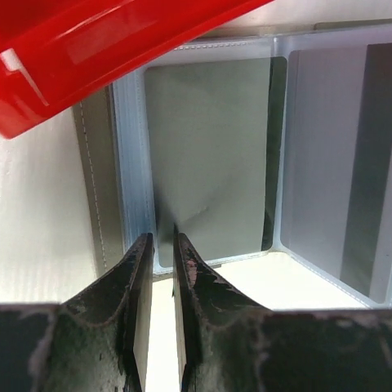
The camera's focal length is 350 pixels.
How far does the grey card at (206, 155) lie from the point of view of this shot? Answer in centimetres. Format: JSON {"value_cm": 13.9}
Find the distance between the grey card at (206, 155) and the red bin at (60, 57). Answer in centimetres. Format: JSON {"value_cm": 7.0}
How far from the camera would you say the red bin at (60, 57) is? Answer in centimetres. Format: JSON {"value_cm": 8.6}
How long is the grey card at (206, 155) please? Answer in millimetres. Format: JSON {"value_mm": 85}
